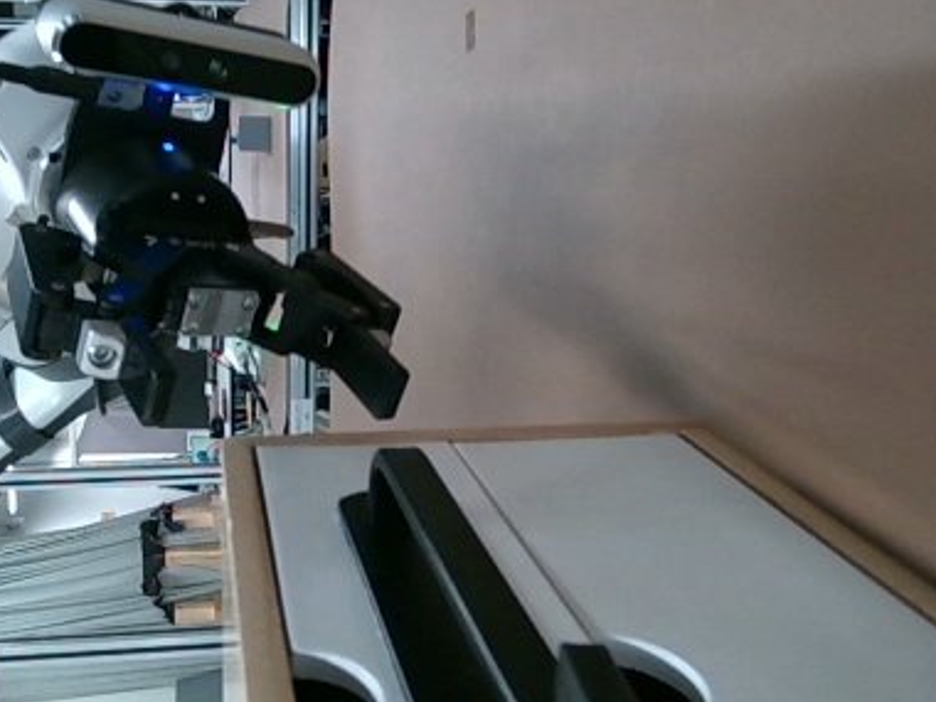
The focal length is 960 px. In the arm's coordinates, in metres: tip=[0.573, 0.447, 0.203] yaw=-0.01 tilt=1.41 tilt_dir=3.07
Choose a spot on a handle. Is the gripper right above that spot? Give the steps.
Handle: pixel (437, 656)
Going straight down, the gripper lands: right of the picture
Gap right in the picture ≈ -0.051 m
Gap up in the picture ≈ -0.024 m
Picture right, in the arm's axes = (cos(yaw), sin(yaw)) = (cos(-0.01), sin(-0.01)) = (1.000, -0.010)
Picture up, in the arm's axes = (-sin(yaw), cos(yaw)) = (0.010, 1.000)
Move = gap right × picture right + gap up × picture up = -0.051 × (1.000, -0.010) + (-0.024) × (0.010, 1.000) = (-0.051, -0.023) m
Goal = tip + move = (0.573, 0.447) + (-0.051, -0.023) = (0.522, 0.424) m
Length of the move = √((-0.051)² + (-0.023)²) = 0.056 m
Lined up (within 0.02 m)? 0.056 ≥ 0.02, so no
